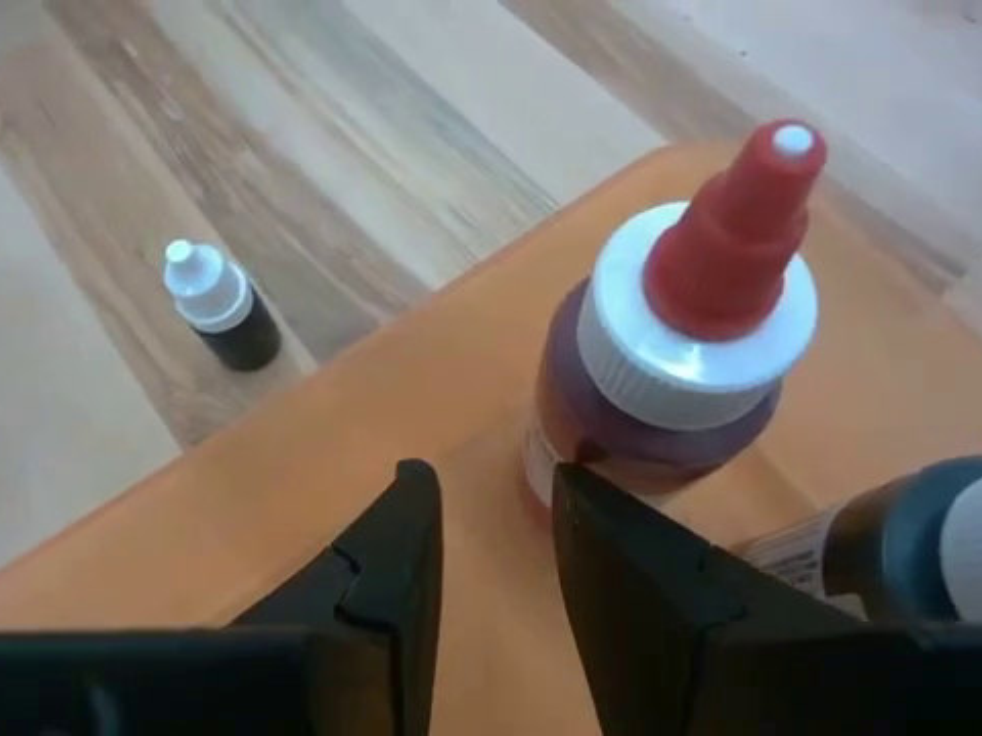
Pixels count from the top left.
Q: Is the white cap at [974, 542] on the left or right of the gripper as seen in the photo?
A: right
